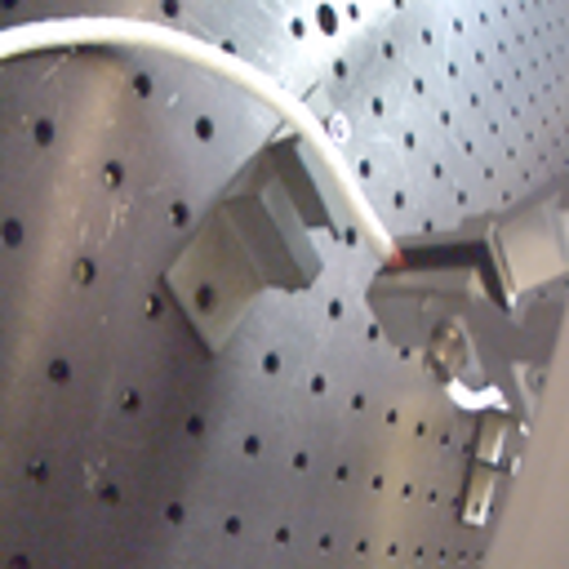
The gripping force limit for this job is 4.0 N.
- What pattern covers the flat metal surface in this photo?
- It is covered with a regular grid of round holes.
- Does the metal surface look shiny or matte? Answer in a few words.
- Shiny, with bright reflections.
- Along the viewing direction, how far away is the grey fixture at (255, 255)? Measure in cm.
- 16.2 cm
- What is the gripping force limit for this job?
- The gripping force limit is 4.0 N.
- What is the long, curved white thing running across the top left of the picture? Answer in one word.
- Cable
